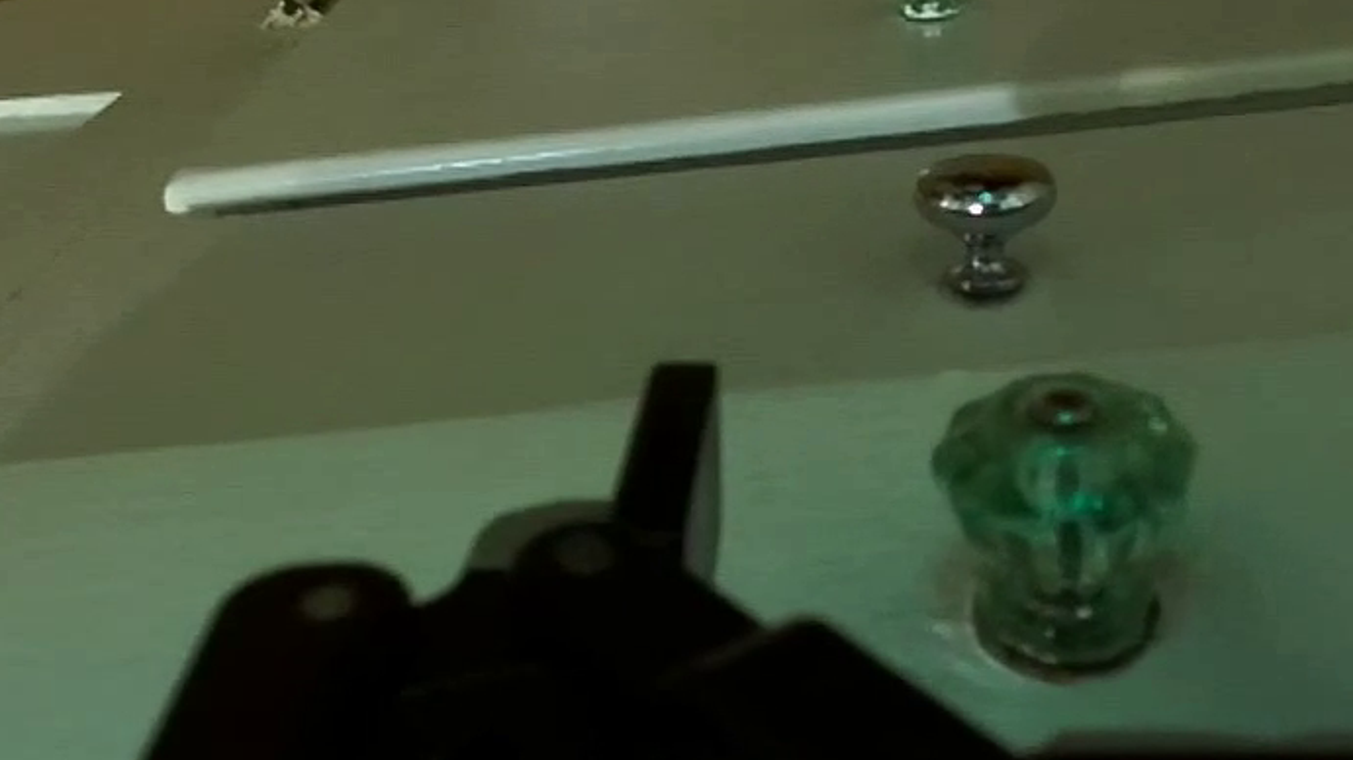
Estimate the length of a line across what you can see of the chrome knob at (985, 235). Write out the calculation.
Real span ≈ 3.1 cm
Endpoints: (985, 155), (985, 300)
Apparent span = 300 - 155 = 145 px
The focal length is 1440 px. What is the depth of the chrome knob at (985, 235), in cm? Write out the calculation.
Depth = focal length · real span / apparent span = 1440 · 3.1 / 145 = 30.8 cm
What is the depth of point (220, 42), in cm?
60.1
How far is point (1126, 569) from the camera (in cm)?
18.9
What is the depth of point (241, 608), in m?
0.108
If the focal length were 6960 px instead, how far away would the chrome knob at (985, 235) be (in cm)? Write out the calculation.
Depth = focal length · real span / apparent span = 6960 · 3.1 / 145 = 148.8 cm
